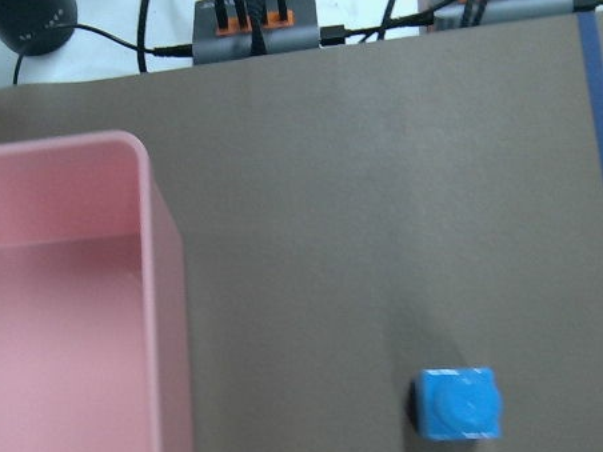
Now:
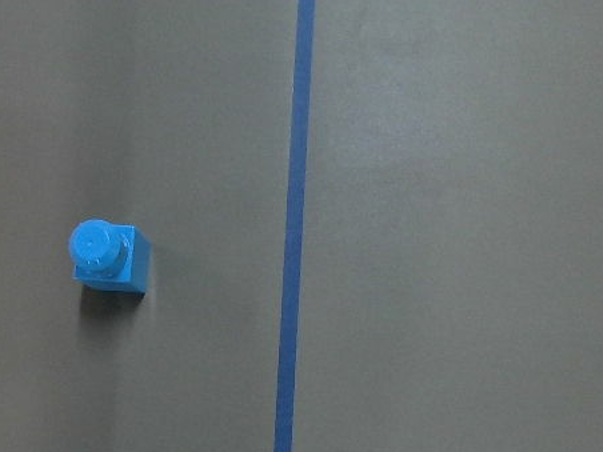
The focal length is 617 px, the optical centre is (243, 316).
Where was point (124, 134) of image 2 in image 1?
[420, 254]
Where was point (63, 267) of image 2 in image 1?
[376, 413]
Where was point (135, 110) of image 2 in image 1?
[428, 225]
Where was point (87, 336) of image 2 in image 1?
out of view
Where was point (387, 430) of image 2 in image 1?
out of view
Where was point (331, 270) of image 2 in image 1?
out of view
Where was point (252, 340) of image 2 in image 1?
out of view
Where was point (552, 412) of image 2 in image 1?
out of view
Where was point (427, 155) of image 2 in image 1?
out of view
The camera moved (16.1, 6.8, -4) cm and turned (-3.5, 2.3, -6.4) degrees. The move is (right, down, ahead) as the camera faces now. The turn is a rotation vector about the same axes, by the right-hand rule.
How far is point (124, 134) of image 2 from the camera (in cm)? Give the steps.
In image 1: (420, 254)
Lens distortion: small
Corrected for the turn = (420, 254) rotated by (3.5, -2.3, 6.4) degrees = (403, 235)
Parallax in x = 403 − 124 = 279 px
Pixels from centre = 403 − 243 = 160 px
Depth = (focal length × move right − pixels from centre × move ahead) / parallax = (617 × 16.1 − 160 × (-4)) / 279 = (9933.7 − (-640)) / 279 = 10573.7 / 279 = 37.9 cm
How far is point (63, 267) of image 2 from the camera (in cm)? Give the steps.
In image 1: (376, 413)
Lens distortion: small
Corrected for the turn = (376, 413) rotated by (3.5, -2.3, 6.4) degrees = (340, 387)
Parallax in x = 340 − 63 = 277 px
Pixels from centre = 340 − 243 = 97 px
Depth = (focal length × move right − pixels from centre × move ahead) / parallax = (617 × 16.1 − 97 × (-4)) / 277 = (9933.7 − (-388)) / 277 = 10321.7 / 277 = 37.3 cm
